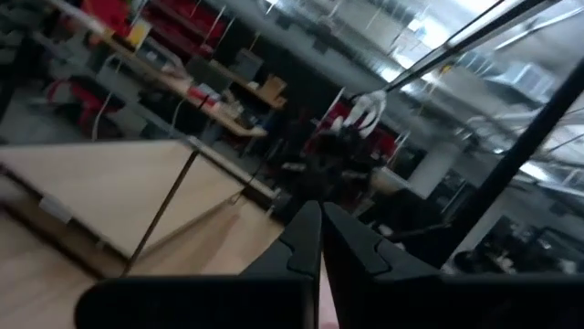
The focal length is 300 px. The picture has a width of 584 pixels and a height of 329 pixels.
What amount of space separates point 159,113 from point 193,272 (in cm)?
251.1

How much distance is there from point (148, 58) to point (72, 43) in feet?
3.024

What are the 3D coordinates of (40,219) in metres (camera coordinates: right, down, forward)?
(-0.266, 0.054, 0.307)

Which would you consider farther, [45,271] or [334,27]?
[334,27]

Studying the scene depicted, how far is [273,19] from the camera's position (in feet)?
14.543

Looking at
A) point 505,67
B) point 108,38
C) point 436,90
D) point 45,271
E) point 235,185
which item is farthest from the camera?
point 436,90

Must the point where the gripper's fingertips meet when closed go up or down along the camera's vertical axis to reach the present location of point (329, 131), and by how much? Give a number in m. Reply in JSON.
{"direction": "up", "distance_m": 0.095}

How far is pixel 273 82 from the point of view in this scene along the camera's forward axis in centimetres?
447.3

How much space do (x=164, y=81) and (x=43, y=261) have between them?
6.963ft

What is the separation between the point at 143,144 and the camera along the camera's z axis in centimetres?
56.7

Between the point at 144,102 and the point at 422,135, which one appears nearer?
the point at 144,102

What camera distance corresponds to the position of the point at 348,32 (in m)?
4.242

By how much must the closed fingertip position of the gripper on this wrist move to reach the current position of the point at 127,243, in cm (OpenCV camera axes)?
(-18.8, 6.1, 20.4)

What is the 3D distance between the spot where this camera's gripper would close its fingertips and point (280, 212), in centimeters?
66.1

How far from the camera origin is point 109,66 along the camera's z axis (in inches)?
110.61

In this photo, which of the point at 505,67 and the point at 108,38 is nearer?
the point at 108,38

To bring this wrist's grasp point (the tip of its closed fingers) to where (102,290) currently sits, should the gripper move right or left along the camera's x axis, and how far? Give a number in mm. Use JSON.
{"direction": "left", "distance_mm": 33}

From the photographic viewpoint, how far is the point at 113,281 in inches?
1.38

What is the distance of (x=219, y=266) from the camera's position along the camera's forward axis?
0.447 meters

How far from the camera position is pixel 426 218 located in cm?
235.9

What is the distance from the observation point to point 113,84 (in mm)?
2631

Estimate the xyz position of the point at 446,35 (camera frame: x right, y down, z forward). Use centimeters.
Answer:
(174.4, -151.3, 334.1)

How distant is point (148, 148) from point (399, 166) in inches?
156.81

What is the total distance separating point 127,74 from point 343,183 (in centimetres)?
302.9

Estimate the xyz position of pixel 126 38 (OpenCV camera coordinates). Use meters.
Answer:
(-1.330, -1.025, 2.326)

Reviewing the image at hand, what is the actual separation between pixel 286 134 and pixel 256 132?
6.650 ft

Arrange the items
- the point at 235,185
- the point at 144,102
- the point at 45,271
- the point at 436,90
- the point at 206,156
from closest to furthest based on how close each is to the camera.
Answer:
the point at 45,271, the point at 235,185, the point at 206,156, the point at 144,102, the point at 436,90
